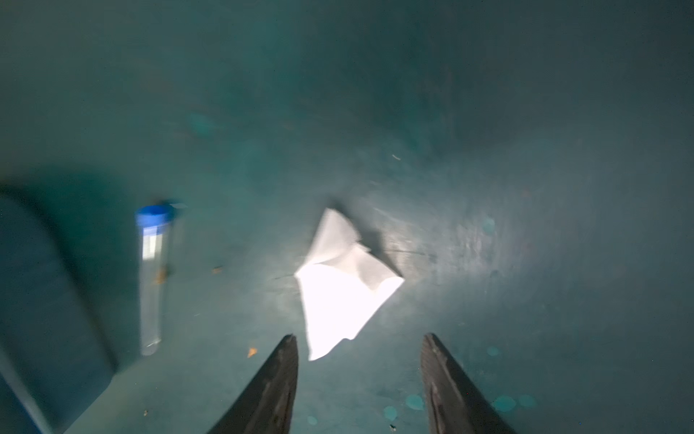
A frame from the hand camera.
How far must the arm move sideways so the gripper is aligned with the test tube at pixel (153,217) in cm? Use a full sentence.
=> To be in line with the test tube, the fingertips should slide 16.3 centimetres to the left.
How far is the test tube in front of your fingers, counting only the direction they point in cm? Use a full sentence.
=> Ignoring sideways offset, the test tube is ahead of the fingertips along the gripper's axis by 10.9 centimetres.
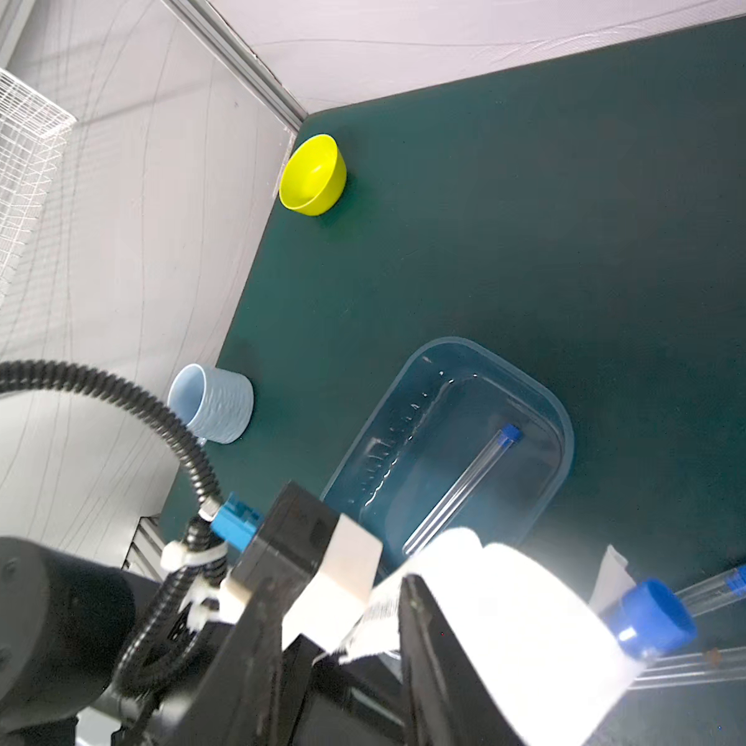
How far must the arm move sideways so the gripper is aligned with the blue tray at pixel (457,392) in cm? Use a full sentence.
=> To be in line with the blue tray, the fingertips should slide 12.8 centimetres to the right.
How far is the test tube at pixel (507,436) in front of your fingers, counting only the direction they point in cm? Use a full sentence.
=> Ignoring sideways offset, the test tube at pixel (507,436) is ahead of the fingertips along the gripper's axis by 25.6 centimetres.
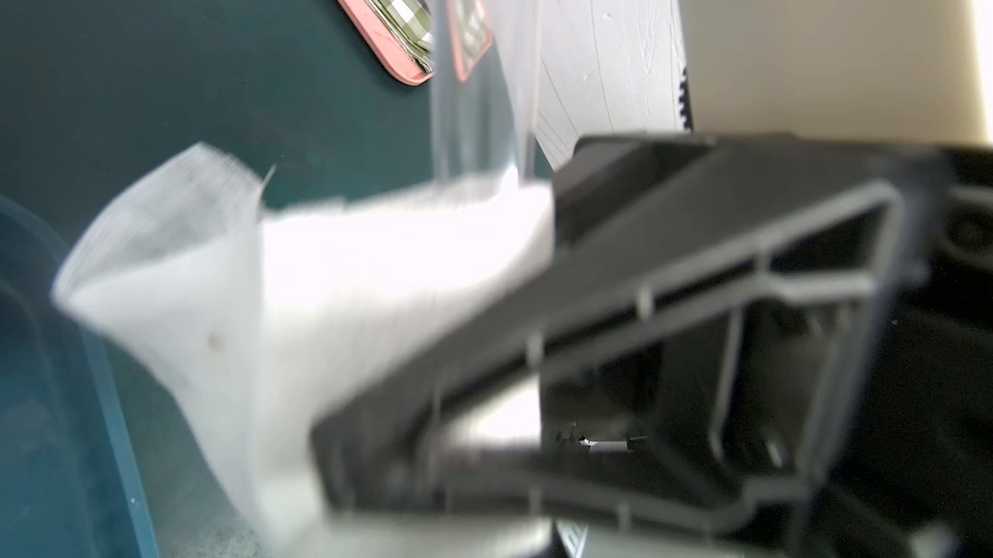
How far must the arm move sideways so the gripper is aligned with the blue tray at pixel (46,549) in cm? Use a full sentence.
=> To be in line with the blue tray, the fingertips should slide 19.3 centimetres to the left.
How far is the blue tray in front of your fingers, counting only the direction they point in cm? Use a full sentence.
=> Ignoring sideways offset, the blue tray is ahead of the fingertips along the gripper's axis by 3.8 centimetres.
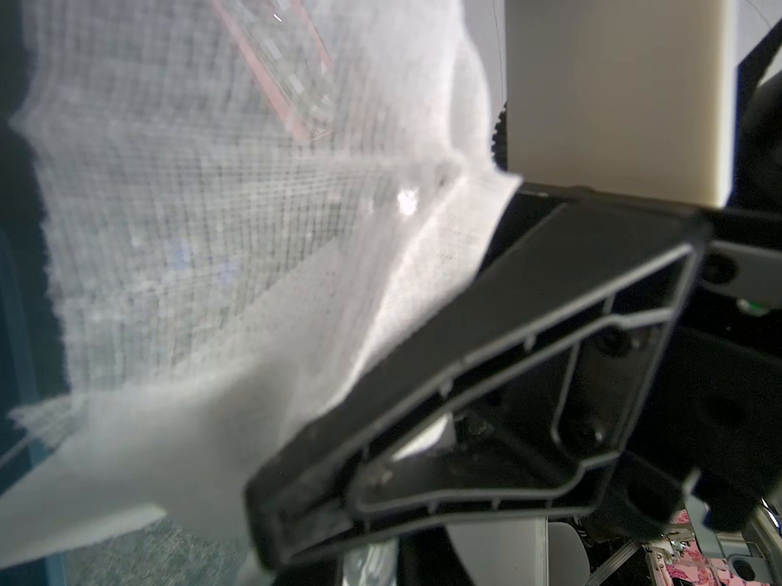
How far must the arm move sideways so the gripper is aligned with the white gauze cloth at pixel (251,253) in cm? Use a full sentence.
=> To be in line with the white gauze cloth, the fingertips should slide 1.9 centimetres to the left.
